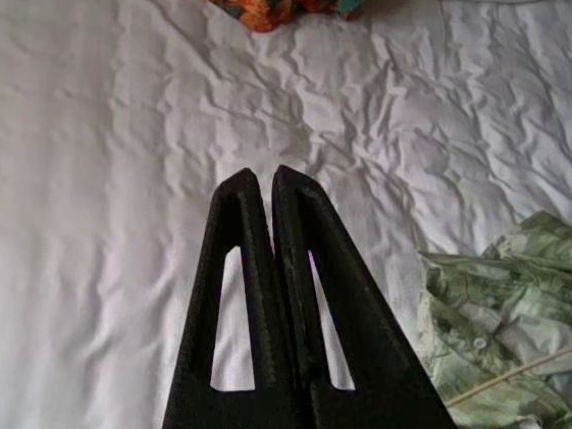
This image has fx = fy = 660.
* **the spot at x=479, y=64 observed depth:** 101 cm.
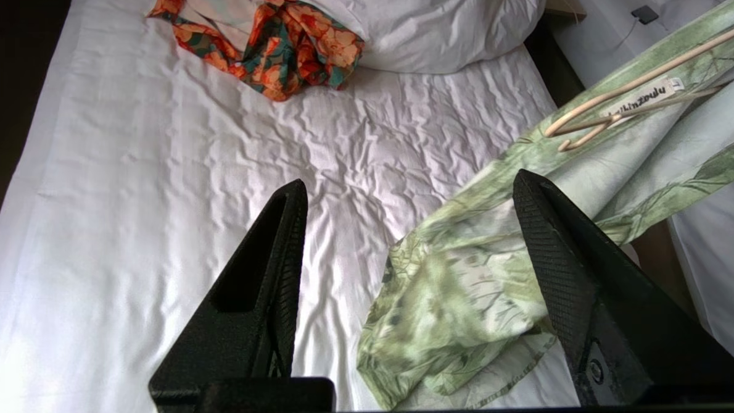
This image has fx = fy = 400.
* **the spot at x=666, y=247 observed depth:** 123 cm.
